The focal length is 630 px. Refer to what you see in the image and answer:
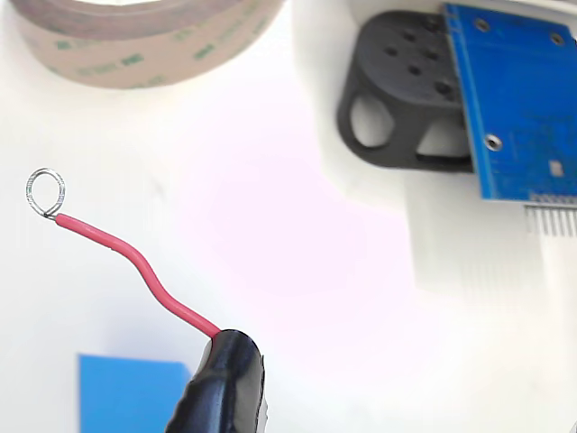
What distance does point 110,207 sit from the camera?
0.344 metres

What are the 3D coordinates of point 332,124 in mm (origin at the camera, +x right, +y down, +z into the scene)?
(17, -59, 382)

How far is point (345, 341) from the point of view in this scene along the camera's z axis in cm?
33.4

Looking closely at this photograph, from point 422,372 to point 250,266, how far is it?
11.3 cm

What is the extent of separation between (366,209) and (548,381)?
6.13 inches

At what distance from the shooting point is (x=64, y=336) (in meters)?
0.313

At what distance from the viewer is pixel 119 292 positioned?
0.327 meters

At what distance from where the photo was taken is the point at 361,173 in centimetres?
37.2

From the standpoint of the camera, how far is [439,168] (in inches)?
14.54

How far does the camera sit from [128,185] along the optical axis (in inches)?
13.80

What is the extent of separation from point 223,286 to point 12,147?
16.3 cm

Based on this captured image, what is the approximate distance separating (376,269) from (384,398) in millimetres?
74

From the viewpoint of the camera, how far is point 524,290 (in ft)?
1.180

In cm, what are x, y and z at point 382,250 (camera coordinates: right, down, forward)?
(4.4, 1.8, 35.6)

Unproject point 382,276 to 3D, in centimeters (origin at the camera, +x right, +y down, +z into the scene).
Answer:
(4.4, 3.3, 35.1)

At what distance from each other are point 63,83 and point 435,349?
0.934 ft

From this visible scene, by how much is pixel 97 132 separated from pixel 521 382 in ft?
0.978

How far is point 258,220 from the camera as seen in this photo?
1.160 ft
